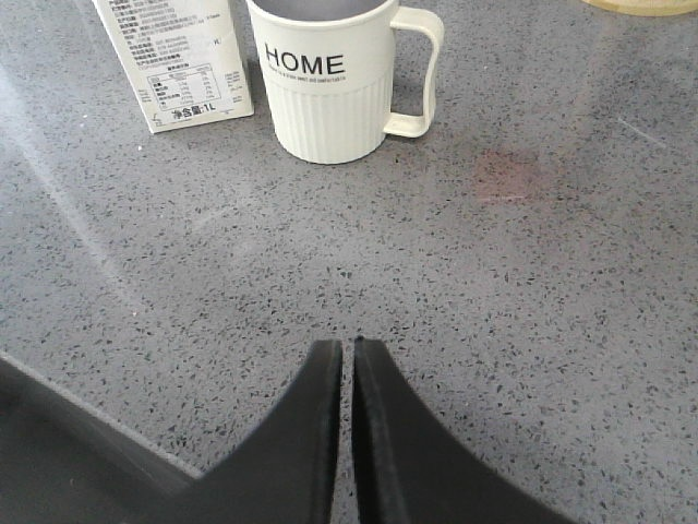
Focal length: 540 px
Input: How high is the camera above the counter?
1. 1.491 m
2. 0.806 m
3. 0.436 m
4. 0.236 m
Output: 4
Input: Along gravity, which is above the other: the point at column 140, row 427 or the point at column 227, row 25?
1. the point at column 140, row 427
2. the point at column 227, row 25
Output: 2
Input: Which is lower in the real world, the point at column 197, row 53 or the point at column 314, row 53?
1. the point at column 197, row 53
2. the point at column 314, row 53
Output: 1
